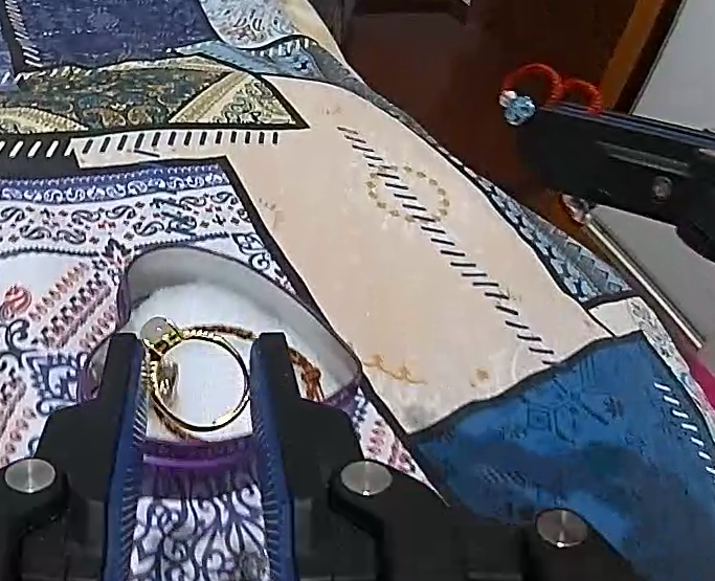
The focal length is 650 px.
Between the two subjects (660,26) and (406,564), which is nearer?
(406,564)

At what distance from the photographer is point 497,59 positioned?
2092 mm

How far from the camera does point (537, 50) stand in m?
1.99

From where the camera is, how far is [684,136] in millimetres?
125

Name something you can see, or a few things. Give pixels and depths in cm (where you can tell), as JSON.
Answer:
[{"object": "gold ring", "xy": [200, 388]}, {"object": "white jewelry box", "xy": [188, 277], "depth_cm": 26.1}, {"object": "gold chain", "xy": [303, 362]}]

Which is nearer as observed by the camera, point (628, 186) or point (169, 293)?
point (628, 186)

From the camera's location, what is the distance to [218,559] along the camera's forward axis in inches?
7.97

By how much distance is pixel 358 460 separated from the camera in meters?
0.09

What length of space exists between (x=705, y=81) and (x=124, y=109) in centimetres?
109.6

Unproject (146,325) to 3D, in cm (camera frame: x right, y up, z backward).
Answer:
(-8.1, -1.4, -24.1)

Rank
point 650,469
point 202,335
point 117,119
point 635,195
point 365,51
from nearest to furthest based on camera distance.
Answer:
1. point 635,195
2. point 202,335
3. point 650,469
4. point 117,119
5. point 365,51

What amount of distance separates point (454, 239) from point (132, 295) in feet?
0.68

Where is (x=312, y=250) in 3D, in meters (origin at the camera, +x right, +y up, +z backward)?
(-0.024, 0.021, -0.337)

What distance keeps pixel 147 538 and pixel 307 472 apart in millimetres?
137

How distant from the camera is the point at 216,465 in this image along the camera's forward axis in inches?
8.07

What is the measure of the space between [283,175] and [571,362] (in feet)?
0.65

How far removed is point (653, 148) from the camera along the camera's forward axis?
0.12 meters

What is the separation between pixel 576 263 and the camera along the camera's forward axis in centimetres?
41.9
